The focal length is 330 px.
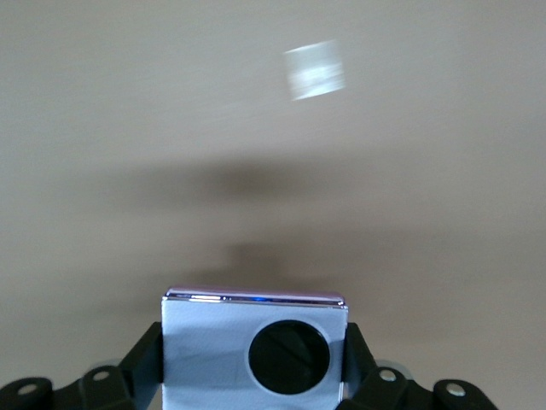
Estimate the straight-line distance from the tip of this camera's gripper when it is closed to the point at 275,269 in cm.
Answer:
7.2

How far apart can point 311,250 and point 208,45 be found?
147 millimetres

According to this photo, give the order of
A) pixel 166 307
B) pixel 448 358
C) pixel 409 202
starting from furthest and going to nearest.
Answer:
pixel 448 358, pixel 409 202, pixel 166 307

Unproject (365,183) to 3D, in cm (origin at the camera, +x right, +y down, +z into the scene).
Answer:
(6.0, -1.7, 22.2)

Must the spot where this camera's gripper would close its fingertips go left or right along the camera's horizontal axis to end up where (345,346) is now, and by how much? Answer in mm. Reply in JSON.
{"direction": "right", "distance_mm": 39}

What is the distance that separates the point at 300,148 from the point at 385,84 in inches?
2.60

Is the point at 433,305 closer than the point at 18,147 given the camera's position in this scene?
No

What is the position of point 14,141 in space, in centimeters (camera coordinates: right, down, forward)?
(-16.3, -4.2, 20.5)

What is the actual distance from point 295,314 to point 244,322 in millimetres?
20

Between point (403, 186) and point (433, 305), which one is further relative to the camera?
point (433, 305)

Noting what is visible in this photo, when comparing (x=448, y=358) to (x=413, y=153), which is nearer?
(x=413, y=153)

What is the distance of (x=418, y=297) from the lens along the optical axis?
244mm

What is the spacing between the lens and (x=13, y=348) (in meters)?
0.238

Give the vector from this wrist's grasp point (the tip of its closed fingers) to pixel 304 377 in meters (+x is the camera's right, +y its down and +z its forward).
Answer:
(0.021, 0.004, -0.036)

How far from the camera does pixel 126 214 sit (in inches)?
8.63

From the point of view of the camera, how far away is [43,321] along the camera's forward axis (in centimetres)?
23.4

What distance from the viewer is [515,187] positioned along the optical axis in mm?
227

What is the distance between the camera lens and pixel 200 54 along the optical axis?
19.8cm

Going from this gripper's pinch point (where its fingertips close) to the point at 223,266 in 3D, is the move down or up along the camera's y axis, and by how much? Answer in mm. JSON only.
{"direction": "up", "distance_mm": 22}

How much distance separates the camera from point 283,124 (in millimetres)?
210

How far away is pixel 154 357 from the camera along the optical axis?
134 millimetres

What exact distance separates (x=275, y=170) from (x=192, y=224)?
0.066 metres

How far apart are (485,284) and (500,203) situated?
0.061 meters

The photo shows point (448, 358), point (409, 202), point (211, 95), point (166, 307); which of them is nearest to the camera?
point (166, 307)

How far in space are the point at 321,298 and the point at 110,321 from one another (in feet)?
0.586

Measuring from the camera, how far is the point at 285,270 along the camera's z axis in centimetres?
23.3

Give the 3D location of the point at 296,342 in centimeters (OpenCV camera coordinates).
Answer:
(0.8, 5.1, 12.7)
